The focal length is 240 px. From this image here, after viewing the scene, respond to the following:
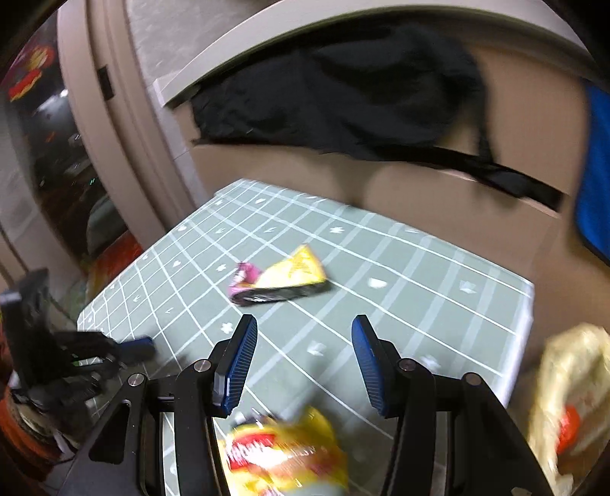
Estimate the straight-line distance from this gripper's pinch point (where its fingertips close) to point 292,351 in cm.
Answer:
10.0

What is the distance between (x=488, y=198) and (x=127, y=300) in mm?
546

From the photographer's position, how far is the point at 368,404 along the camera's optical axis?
0.163 metres

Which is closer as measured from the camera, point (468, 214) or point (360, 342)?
point (360, 342)

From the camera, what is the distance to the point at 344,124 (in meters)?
0.257

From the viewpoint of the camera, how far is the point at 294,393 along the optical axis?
0.183 metres

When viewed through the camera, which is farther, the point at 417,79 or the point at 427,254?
the point at 427,254

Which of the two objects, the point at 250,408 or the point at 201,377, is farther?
the point at 250,408

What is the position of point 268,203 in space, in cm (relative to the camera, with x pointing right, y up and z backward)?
(-6.4, 10.2, -42.4)

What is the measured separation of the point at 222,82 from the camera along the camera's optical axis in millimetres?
346

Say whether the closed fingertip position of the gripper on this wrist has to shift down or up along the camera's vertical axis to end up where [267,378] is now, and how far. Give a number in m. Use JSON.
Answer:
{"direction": "down", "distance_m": 0.076}

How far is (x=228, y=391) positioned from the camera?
68 mm

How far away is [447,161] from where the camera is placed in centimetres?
21.1

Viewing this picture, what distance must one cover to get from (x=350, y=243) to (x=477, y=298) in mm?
175

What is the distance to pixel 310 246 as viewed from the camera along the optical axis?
316 mm

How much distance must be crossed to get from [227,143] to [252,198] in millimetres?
185

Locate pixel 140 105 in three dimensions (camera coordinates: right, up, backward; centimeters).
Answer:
(-51.5, 48.2, -48.7)

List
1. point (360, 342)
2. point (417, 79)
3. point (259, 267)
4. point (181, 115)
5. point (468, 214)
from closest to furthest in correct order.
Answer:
1. point (360, 342)
2. point (417, 79)
3. point (468, 214)
4. point (259, 267)
5. point (181, 115)

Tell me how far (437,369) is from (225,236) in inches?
14.00

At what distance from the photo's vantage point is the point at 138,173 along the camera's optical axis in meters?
0.622

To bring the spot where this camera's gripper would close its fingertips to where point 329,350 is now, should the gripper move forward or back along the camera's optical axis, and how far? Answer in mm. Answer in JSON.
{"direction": "forward", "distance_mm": 78}

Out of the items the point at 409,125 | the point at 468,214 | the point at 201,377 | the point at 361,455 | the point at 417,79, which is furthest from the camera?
the point at 468,214

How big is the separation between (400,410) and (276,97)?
37.4 centimetres

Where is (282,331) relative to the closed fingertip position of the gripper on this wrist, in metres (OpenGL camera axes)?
(-0.023, -0.038, -0.102)

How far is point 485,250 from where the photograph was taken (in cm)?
23.0

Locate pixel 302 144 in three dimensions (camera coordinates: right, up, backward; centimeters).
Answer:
(-0.1, 17.6, -33.1)

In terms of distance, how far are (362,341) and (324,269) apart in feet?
0.603
